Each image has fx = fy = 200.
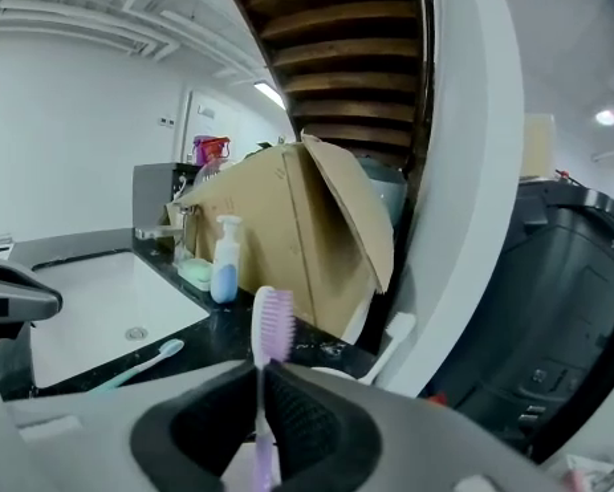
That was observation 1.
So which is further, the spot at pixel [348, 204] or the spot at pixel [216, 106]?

spot at pixel [216, 106]

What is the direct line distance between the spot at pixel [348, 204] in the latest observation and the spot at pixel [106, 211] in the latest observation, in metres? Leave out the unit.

2.51

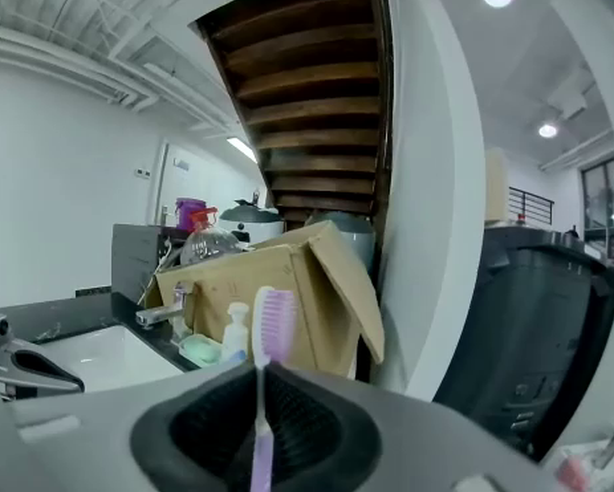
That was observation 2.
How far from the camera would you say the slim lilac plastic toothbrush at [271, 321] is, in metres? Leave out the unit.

0.10

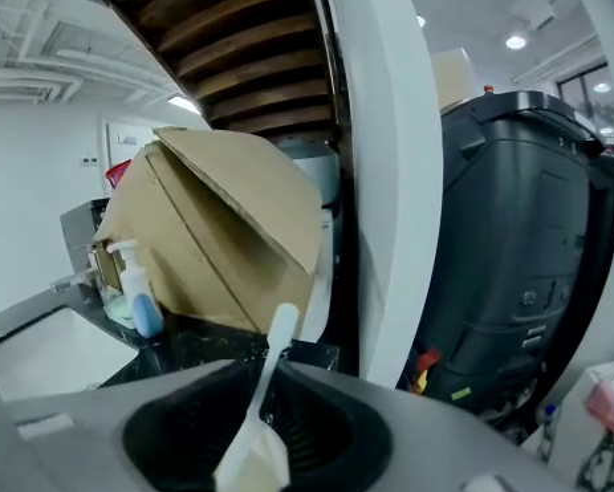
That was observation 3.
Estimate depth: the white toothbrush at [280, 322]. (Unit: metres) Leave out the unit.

0.11

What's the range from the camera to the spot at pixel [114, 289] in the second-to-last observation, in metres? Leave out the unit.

0.78

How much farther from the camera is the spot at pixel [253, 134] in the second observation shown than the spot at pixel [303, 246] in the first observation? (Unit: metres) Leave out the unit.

1.45

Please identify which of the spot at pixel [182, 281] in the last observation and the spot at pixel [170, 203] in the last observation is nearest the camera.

spot at pixel [170, 203] in the last observation

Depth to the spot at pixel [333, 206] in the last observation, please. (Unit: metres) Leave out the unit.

1.26

